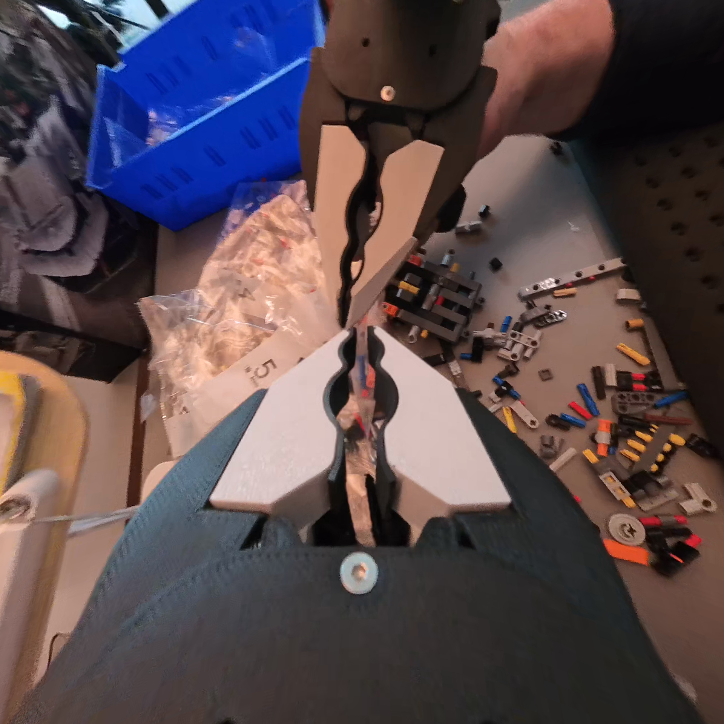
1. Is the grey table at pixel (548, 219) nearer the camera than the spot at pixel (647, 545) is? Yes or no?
No
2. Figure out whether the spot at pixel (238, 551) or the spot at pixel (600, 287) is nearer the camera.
spot at pixel (238, 551)
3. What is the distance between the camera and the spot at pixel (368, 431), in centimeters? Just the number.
25.2
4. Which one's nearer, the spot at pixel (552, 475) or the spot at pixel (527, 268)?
spot at pixel (552, 475)
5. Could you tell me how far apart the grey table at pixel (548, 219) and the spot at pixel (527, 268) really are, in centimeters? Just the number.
5.0
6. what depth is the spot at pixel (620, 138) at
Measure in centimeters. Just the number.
24.8
